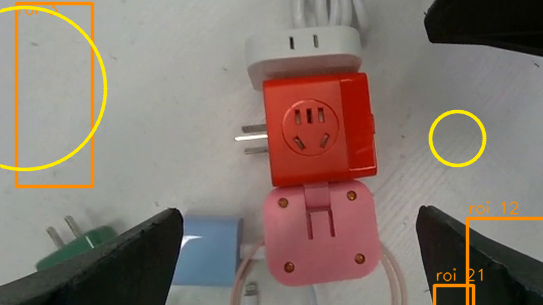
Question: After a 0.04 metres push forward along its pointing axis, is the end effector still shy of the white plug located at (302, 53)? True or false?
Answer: True.

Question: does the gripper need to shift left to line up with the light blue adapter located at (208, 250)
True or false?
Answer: True.

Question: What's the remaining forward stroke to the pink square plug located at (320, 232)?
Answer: 0.034 metres.

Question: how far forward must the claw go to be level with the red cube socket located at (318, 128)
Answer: 0.072 metres.

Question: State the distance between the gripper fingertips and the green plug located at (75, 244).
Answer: 0.170 metres.

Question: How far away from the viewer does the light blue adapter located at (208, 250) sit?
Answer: 0.241 metres.

